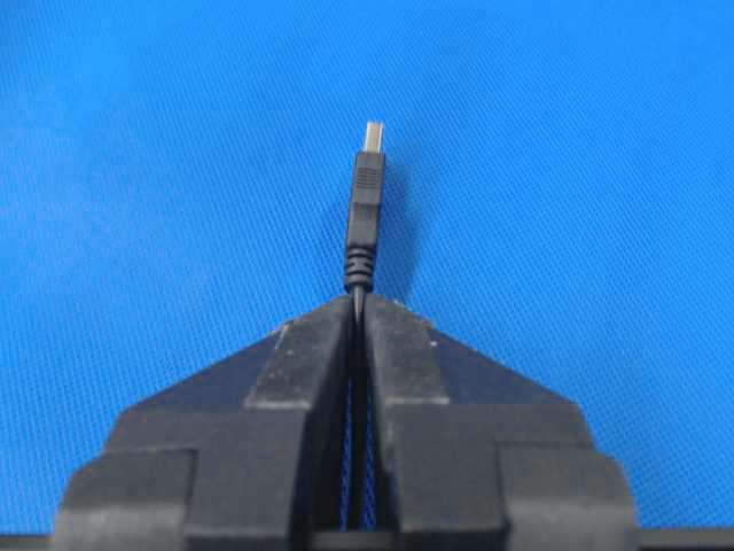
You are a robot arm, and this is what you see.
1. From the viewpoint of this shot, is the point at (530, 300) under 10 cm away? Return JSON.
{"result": false}
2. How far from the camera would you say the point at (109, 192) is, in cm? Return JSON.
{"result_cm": 18.8}
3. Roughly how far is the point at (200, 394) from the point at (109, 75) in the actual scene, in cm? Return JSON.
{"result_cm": 13.9}
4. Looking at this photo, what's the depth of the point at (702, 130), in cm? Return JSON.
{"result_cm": 19.8}
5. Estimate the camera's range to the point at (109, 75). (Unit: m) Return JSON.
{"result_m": 0.208}
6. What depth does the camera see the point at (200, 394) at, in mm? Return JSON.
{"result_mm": 102}
